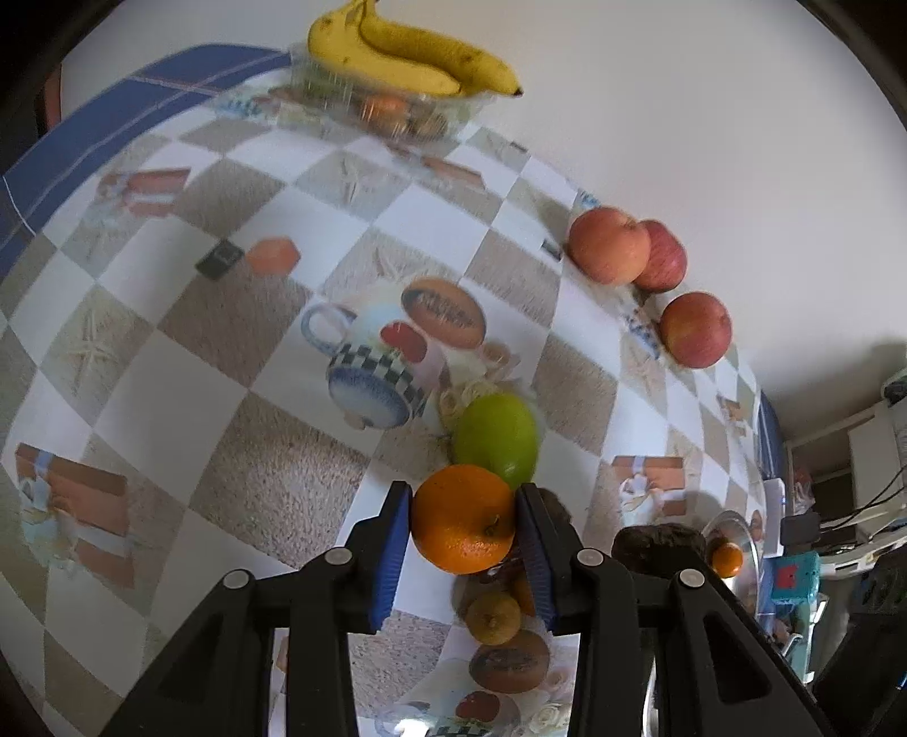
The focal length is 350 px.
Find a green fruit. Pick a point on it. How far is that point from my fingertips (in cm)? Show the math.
Where the fingertips would meet: pixel (458, 489), depth ≈ 13.1 cm
Green fruit: pixel (496, 436), depth ≈ 14.8 cm
Forward = object depth - fingertip depth = 14.8 - 13.1 = 1.7 cm
Right of the fingertips ≈ 1.6 cm
Down from the fingertips ≈ -1.9 cm
Distance = √(forward² + right² + down²) = √(1.7² + 1.6² + (-1.9)²) = 3.0 cm
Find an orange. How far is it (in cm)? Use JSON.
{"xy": [461, 523], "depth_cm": 10.7}
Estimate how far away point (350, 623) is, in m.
0.064
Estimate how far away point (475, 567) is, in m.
0.112
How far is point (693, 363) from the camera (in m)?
0.286
